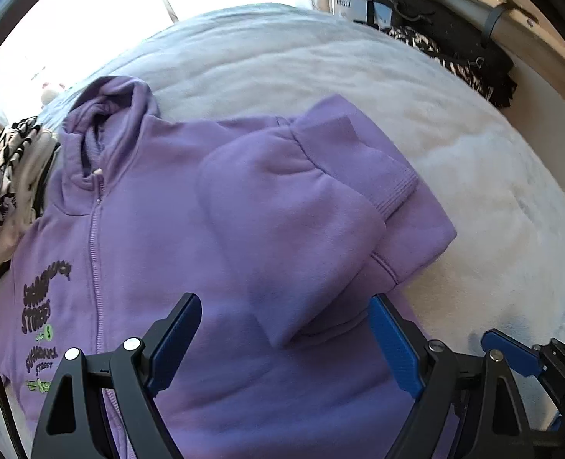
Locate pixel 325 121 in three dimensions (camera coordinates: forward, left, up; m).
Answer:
(0.164, -0.033, 0.082)

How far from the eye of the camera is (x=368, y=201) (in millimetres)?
123

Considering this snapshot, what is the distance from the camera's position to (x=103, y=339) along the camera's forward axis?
0.14 meters

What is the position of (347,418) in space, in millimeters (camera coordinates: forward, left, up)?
(103, -39, -112)

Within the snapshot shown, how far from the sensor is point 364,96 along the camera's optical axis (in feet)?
0.90

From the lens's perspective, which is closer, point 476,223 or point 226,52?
point 476,223

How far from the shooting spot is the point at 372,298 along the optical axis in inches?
4.03

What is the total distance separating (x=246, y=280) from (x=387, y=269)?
0.08 metres

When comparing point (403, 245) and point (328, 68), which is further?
point (328, 68)

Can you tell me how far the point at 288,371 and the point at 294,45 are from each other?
0.53 meters

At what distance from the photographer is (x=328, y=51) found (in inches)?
14.10

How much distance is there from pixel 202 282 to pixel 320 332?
8.9 cm

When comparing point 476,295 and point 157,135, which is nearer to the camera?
point 476,295

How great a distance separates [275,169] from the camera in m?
0.14

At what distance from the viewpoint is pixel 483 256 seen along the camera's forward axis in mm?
157

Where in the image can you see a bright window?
[103,16]

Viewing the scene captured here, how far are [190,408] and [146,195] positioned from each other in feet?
0.63

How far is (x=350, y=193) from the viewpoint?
12.7 cm
